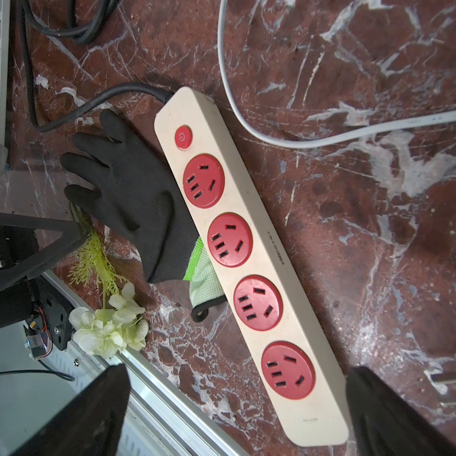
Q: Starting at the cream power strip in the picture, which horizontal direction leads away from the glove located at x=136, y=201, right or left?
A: right
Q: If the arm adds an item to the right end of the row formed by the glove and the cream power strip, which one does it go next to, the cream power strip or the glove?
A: the cream power strip
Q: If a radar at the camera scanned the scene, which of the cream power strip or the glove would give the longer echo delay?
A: the glove
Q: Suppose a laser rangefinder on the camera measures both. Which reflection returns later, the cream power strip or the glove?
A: the glove
